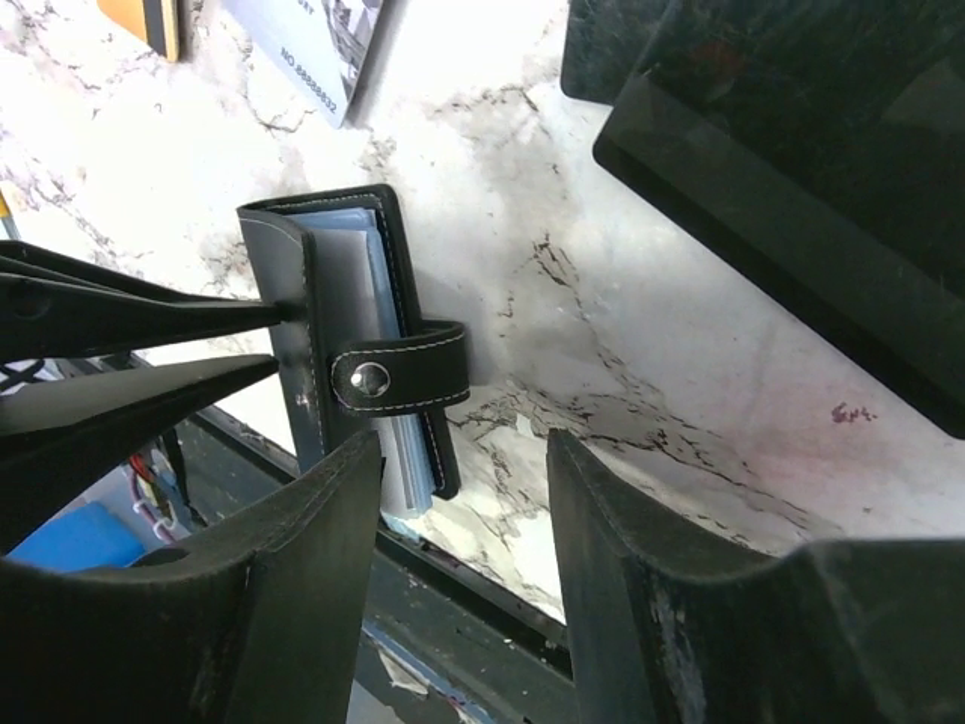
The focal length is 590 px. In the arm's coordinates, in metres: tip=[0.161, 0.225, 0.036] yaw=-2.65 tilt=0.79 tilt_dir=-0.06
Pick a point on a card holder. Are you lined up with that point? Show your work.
Card holder: pixel (364, 362)
Going straight down, the gripper lands at: (523, 402)
Gap right in the image ≈ -0.028 m
Gap up in the image ≈ 0.016 m
Image right, in the arm's axes = (cos(yaw), sin(yaw)) = (cos(-2.65), sin(-2.65)) = (-0.882, -0.472)
Image up, in the arm's axes = (-sin(yaw), cos(yaw)) = (0.472, -0.882)
Move = gap right × image right + gap up × image up = -0.028 × (-0.882, -0.472) + 0.016 × (0.472, -0.882) = (0.032, -0.001) m
Target = tip + move = (0.161, 0.225) + (0.032, -0.001) = (0.193, 0.224) m
Length of the move = √(0.032² + (-0.001)²) = 0.032 m
Lined up (within 0.02 m)? 0.032 ≥ 0.02, so no
